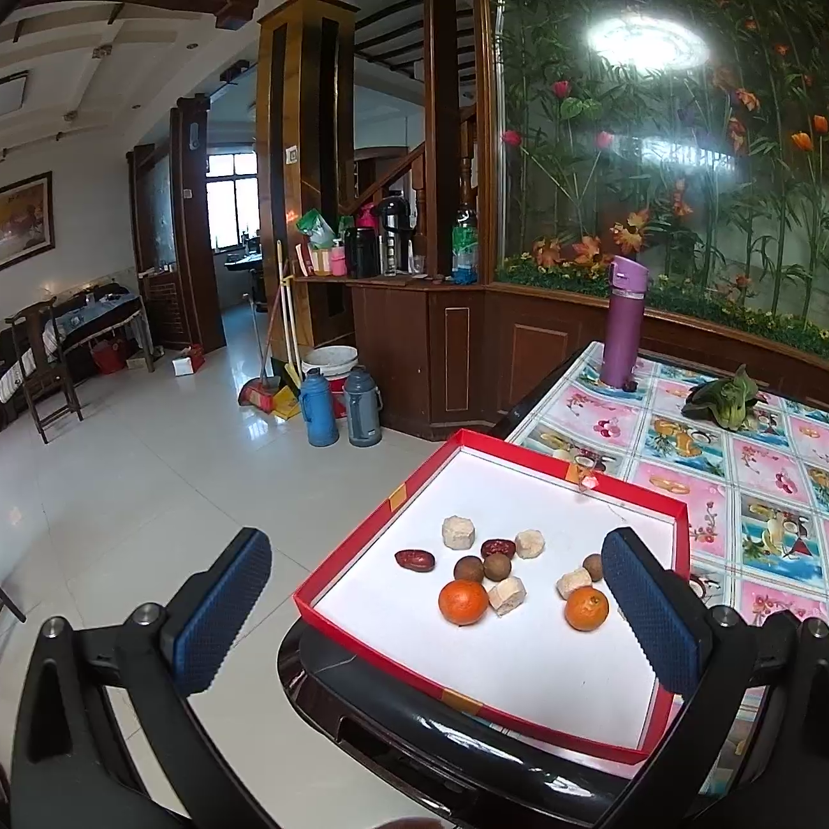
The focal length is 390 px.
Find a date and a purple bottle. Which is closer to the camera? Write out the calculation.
Date: pixel (412, 559), depth ≈ 29.1 cm
Purple bottle: pixel (628, 275), depth ≈ 53.9 cm
Comparison: 29.1 < 53.9
Closer: date
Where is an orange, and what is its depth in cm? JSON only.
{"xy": [585, 606], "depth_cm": 23.7}
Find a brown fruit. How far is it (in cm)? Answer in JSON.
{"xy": [469, 568], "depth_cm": 27.4}
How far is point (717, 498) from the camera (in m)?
0.366
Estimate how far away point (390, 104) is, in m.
3.750
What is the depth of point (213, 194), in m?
4.011
